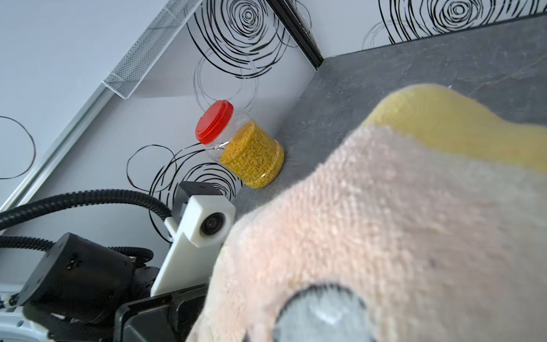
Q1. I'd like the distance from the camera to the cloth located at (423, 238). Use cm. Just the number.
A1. 5.3

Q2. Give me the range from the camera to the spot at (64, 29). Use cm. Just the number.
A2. 55.0

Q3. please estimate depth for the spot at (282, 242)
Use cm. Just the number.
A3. 6.9

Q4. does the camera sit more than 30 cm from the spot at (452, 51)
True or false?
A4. true

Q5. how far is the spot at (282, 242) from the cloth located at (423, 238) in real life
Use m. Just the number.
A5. 0.034

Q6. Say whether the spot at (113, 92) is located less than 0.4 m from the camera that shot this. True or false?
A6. false

